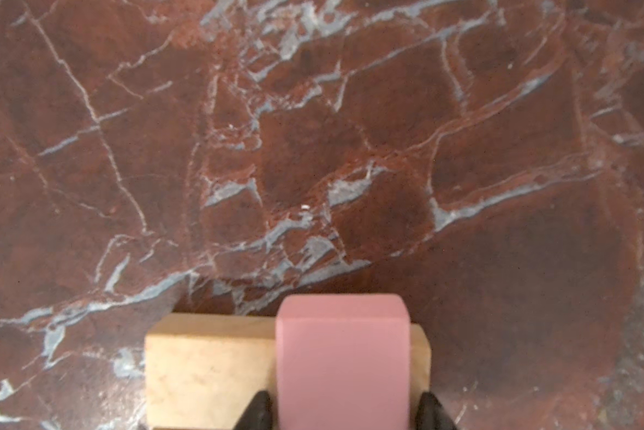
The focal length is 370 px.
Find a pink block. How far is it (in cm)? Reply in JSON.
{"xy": [344, 337], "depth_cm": 8.1}
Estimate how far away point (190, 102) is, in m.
0.106
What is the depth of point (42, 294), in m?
0.112
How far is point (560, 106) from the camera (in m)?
0.105
